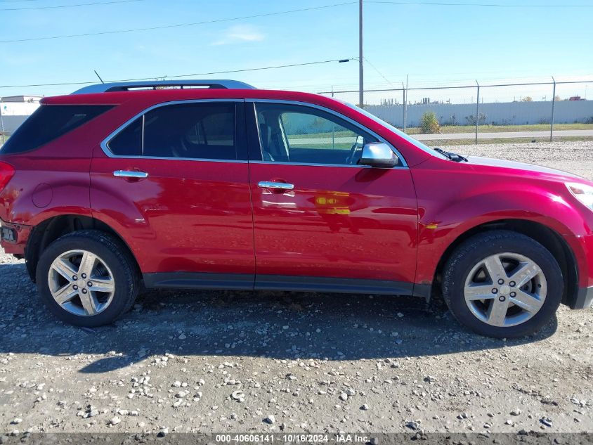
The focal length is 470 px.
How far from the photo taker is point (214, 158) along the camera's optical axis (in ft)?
12.2

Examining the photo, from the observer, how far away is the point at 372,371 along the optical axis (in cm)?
322

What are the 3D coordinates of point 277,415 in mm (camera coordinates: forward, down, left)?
(2766, 1123, 109)

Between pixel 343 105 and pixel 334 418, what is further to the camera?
pixel 343 105

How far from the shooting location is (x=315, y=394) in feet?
9.75

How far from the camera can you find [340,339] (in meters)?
3.65

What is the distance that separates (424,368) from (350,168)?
1.52 metres

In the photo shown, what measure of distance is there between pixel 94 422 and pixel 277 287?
63.3 inches

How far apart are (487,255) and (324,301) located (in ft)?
5.01

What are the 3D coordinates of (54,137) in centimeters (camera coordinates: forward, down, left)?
(393, -71, 201)

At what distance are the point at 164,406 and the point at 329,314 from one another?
5.48ft

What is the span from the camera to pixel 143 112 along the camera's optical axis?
385 centimetres

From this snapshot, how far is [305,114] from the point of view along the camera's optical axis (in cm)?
378

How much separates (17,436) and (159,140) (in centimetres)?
224

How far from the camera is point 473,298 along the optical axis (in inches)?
140

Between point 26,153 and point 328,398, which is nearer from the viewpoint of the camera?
point 328,398

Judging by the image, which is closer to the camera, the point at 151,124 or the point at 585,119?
the point at 151,124

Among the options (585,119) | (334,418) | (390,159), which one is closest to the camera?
(334,418)

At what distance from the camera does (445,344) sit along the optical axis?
3575 millimetres

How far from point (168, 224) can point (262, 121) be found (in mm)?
1111

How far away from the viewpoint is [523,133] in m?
27.9

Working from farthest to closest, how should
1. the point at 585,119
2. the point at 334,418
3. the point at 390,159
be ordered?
the point at 585,119, the point at 390,159, the point at 334,418

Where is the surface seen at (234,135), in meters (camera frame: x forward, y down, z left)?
(3.77, -0.69, 0.49)
